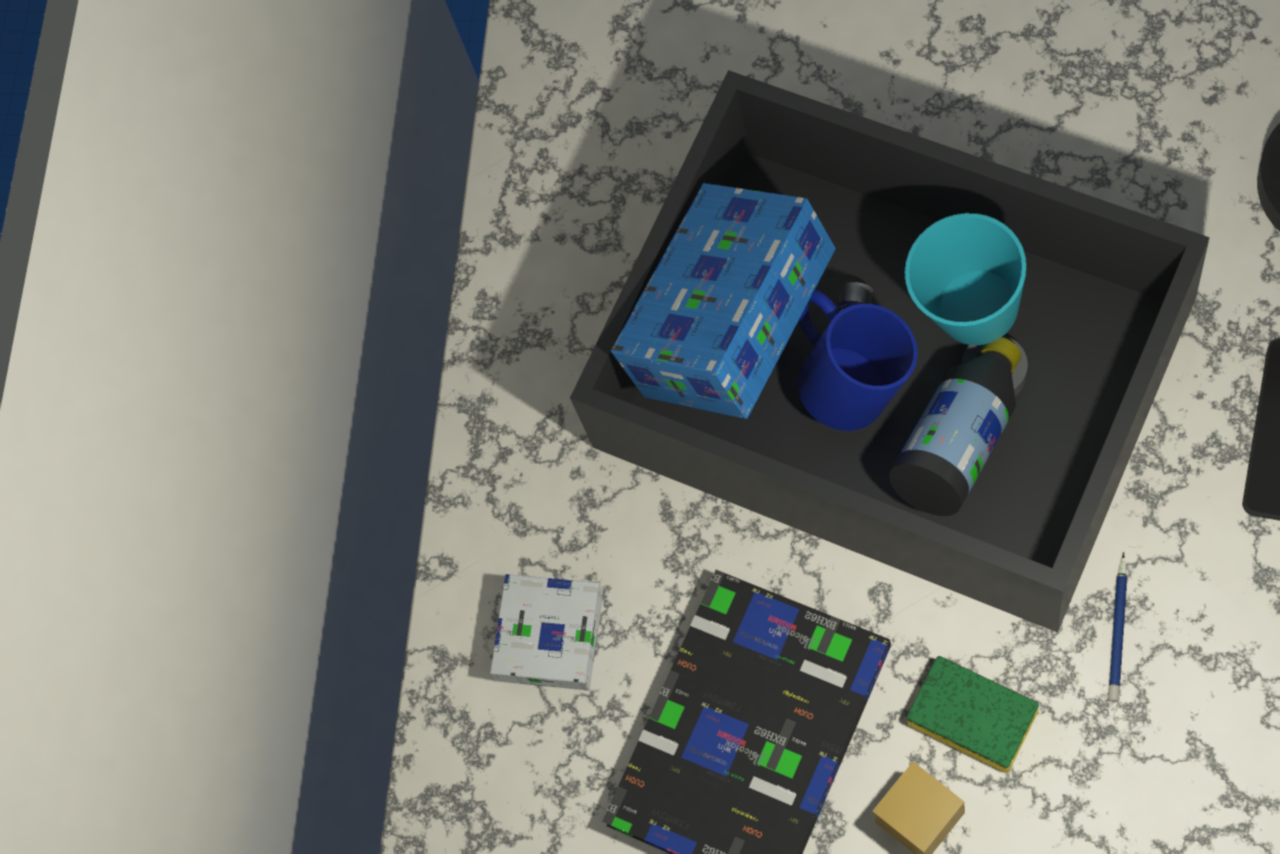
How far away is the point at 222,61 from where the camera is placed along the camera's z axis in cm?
171.8

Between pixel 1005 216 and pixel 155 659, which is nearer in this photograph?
pixel 155 659

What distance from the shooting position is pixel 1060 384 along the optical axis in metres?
1.903

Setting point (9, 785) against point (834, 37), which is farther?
point (834, 37)

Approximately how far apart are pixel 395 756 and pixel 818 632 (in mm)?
347

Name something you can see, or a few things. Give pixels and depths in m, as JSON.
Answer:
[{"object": "mug", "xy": [854, 363], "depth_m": 1.903}, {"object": "pen", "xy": [1118, 633], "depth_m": 1.825}]

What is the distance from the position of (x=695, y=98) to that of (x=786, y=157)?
4.23 inches

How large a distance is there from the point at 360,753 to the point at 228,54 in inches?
28.39

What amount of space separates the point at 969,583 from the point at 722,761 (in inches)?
9.14

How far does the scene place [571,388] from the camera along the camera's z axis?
1961mm

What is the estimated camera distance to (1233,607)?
182.8cm

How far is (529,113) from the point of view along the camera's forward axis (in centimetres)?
205.0

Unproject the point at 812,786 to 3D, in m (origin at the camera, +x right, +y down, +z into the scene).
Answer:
(0.130, 0.272, 1.804)

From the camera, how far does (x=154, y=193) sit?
1597 mm

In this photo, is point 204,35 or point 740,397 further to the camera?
point 740,397

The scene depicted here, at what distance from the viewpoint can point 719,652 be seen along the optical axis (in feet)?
6.062

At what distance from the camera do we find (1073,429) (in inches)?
74.37

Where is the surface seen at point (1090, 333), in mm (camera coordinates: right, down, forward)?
(361, -75, 1914)
